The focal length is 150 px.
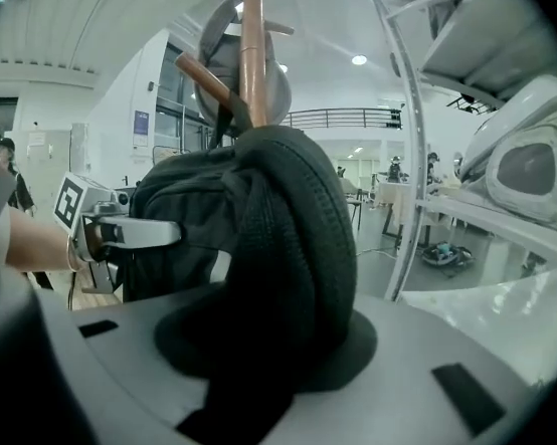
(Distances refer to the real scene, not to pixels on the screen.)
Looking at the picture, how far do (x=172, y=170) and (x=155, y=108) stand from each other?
11.708 ft

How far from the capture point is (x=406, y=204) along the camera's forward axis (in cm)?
130.9

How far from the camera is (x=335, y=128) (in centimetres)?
475.1

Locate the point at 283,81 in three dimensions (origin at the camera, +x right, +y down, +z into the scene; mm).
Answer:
(10, -191, 157)

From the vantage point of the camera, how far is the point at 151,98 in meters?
1.740

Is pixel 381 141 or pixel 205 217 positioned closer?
pixel 205 217

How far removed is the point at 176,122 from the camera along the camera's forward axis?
2.702 meters

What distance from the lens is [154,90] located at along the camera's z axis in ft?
5.653

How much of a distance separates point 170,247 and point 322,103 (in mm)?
6355

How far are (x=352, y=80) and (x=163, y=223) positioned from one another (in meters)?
6.678

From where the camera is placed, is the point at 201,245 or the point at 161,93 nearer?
the point at 201,245

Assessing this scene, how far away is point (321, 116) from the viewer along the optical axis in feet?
15.609

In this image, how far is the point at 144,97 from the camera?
5.267 feet

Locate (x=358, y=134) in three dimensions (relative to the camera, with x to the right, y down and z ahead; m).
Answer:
(2.908, -3.062, 4.547)

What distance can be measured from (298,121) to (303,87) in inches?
50.09

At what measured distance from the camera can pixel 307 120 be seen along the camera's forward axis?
4960mm

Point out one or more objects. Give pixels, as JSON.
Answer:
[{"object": "thick padded strap", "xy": [292, 243]}]

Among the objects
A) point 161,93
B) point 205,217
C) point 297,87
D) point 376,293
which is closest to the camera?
point 205,217
